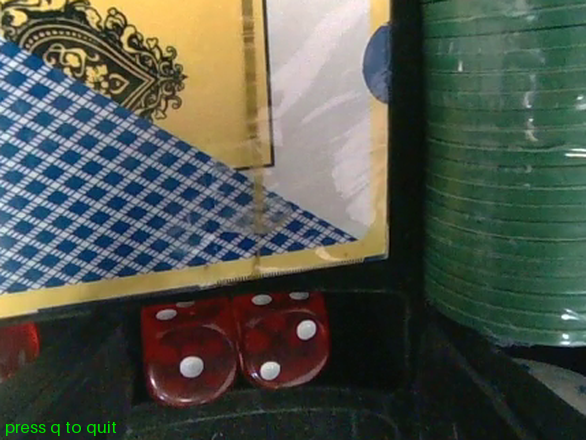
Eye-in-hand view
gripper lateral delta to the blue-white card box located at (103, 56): left: 23 millimetres
